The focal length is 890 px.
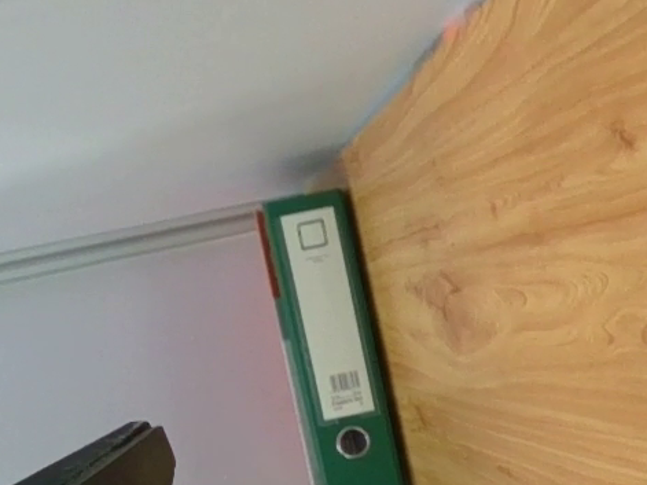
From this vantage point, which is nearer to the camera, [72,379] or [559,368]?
[559,368]

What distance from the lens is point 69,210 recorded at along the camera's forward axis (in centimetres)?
86.4

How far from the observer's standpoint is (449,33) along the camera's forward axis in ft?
1.67

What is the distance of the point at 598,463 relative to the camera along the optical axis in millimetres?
417

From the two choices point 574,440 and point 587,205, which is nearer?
point 587,205

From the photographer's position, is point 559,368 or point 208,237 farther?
point 208,237

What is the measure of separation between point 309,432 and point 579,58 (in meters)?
0.53

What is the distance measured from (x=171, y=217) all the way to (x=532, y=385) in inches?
24.69

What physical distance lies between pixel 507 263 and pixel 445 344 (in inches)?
6.21

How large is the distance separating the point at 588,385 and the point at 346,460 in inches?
16.91

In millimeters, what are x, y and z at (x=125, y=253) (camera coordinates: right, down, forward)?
(-223, 15, 1050)

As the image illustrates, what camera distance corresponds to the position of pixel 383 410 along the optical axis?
80.5 centimetres

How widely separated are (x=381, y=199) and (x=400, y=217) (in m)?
0.05

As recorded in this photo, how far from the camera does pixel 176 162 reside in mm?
748

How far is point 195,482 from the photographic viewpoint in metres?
1.04

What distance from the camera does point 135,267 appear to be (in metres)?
1.06

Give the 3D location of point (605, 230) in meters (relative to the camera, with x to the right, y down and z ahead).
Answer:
(0.120, -0.005, 0.367)

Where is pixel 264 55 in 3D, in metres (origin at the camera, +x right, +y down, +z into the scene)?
(-0.031, -0.102, 0.507)

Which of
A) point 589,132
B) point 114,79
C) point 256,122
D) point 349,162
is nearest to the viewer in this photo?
point 589,132

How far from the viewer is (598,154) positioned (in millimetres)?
360

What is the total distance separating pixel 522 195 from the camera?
1.459 feet

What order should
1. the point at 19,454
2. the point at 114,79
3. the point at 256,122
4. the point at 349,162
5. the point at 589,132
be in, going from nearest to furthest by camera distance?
the point at 589,132 → the point at 114,79 → the point at 256,122 → the point at 349,162 → the point at 19,454

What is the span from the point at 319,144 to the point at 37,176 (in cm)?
23.5
